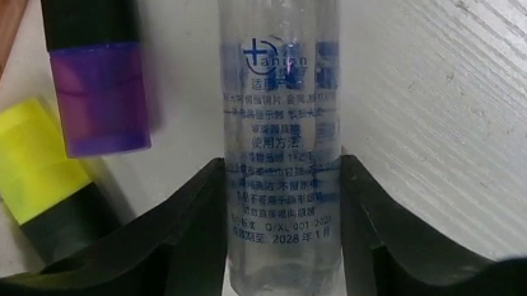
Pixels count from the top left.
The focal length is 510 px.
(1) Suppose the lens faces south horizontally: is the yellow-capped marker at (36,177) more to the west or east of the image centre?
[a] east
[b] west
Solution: [a] east
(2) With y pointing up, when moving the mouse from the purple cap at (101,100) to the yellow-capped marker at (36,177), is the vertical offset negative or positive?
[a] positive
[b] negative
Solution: [b] negative
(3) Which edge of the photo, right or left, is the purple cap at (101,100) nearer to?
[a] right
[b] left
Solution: [b] left
